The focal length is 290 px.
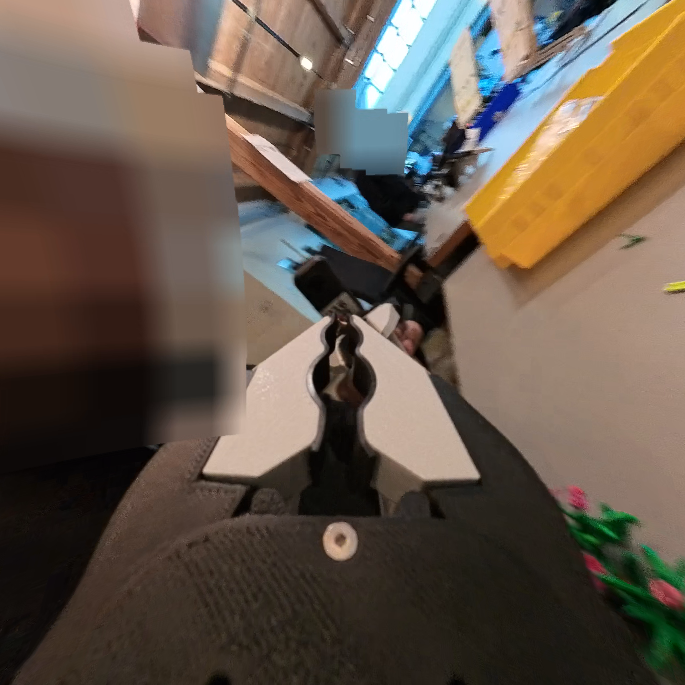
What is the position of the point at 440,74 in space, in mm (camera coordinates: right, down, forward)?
(1660, -4562, 4890)

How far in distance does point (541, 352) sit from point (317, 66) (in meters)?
6.289

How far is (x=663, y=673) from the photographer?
0.122 m

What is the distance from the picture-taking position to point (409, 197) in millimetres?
2147

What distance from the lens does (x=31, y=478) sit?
23.3 centimetres

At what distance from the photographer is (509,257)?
41.7cm

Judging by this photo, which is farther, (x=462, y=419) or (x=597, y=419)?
(x=597, y=419)

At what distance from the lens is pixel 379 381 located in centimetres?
9.1

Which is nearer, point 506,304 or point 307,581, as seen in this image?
point 307,581

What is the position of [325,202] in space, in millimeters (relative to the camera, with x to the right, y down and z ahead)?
(-108, -896, 1834)

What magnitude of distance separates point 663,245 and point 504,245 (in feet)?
0.558

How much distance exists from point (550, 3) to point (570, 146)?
457.3 centimetres

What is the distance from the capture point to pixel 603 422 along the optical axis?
20.5cm

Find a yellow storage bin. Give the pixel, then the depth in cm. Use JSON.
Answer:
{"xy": [578, 148], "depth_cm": 33.4}

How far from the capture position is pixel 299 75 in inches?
176.56

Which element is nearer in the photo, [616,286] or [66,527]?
[66,527]

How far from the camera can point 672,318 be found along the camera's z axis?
0.690 ft

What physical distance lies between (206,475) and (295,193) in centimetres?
203.5
